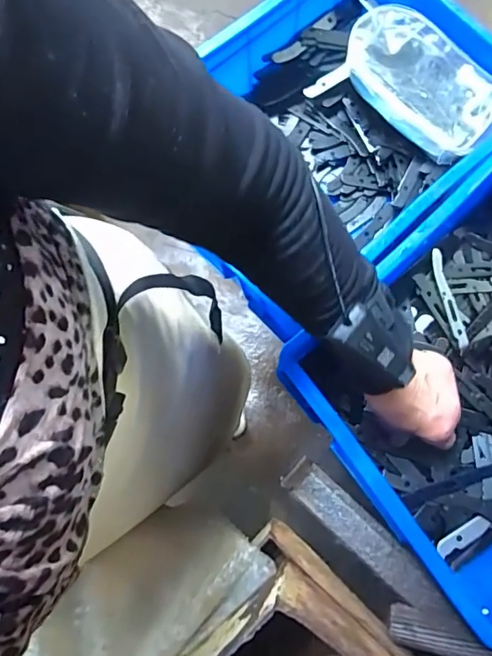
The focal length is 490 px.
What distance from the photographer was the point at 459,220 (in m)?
0.580

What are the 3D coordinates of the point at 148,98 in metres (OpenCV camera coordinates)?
(-0.036, -0.090, 0.190)

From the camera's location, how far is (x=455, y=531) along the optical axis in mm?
505

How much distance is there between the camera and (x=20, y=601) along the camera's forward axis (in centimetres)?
21.0

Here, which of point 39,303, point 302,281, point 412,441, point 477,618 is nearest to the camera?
point 39,303

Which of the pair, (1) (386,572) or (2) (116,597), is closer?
(1) (386,572)

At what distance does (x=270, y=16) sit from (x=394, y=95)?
0.552 ft

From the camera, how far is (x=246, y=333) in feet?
4.126

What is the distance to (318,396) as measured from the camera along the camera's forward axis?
1.431ft

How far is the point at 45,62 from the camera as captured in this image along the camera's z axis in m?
0.155

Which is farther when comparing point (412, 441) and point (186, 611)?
point (412, 441)

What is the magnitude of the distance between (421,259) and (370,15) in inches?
11.96

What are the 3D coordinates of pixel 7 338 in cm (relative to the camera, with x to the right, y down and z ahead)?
(-8.3, 0.2, 19.3)

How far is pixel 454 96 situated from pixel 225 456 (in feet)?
3.139

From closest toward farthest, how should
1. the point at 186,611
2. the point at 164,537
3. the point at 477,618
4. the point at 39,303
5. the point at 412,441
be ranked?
the point at 39,303
the point at 477,618
the point at 186,611
the point at 412,441
the point at 164,537

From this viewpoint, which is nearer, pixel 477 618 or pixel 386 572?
pixel 477 618

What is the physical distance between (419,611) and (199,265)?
966 mm

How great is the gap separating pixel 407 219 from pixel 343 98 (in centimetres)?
23.5

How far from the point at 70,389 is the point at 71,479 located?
0.115ft

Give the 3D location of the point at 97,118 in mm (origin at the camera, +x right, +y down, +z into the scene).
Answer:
(-51, -74, 175)

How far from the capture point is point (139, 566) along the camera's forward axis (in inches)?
21.90

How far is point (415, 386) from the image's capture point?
1.394ft

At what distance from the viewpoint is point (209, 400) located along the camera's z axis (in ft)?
2.165
